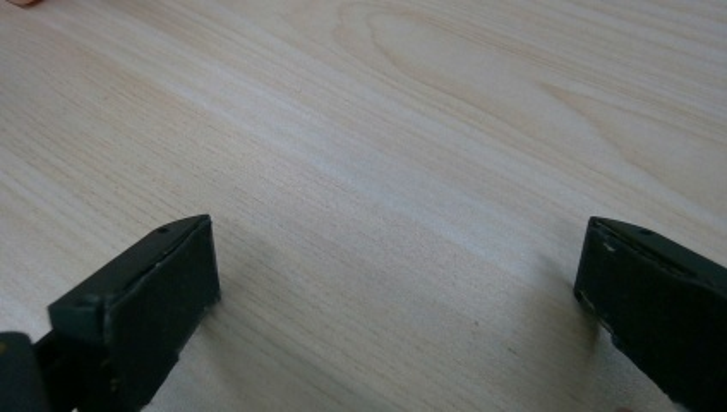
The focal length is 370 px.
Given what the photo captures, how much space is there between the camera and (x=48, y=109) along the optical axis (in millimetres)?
135

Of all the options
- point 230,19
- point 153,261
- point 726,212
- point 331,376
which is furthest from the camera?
point 230,19

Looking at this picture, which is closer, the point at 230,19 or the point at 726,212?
the point at 726,212

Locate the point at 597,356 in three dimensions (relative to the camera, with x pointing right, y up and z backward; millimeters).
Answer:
(61, -39, -96)

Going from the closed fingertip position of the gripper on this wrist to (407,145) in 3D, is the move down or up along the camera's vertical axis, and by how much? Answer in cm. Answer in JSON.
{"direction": "up", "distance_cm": 2.7}

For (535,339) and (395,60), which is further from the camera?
(395,60)

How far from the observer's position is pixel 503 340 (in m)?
0.10

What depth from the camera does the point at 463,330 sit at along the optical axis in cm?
10.0

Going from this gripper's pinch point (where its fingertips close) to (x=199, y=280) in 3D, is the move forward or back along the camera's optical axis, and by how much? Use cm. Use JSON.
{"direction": "back", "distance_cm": 3.4}

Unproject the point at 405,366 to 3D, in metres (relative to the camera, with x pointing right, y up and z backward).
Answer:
(0.011, -0.041, -0.095)

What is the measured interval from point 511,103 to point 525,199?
0.04 m

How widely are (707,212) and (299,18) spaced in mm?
162

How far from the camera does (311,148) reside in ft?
0.41

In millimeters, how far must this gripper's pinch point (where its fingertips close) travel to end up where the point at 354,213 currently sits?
13

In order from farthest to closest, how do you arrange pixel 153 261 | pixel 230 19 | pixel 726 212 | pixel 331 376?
1. pixel 230 19
2. pixel 726 212
3. pixel 331 376
4. pixel 153 261

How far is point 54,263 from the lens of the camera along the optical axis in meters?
0.11

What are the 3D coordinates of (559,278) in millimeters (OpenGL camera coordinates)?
(56, -21, -106)

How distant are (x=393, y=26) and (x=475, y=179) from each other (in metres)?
0.08

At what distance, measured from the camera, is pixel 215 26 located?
154mm

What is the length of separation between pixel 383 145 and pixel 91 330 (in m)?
0.10

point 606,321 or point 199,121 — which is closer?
point 606,321

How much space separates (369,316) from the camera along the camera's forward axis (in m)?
0.10

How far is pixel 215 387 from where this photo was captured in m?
0.09

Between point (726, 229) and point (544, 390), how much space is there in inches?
3.08

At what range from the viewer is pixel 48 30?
6.07 inches

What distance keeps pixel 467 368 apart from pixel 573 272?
42 millimetres

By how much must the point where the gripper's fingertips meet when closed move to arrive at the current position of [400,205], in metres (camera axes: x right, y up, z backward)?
(0.003, 0.007, -0.004)
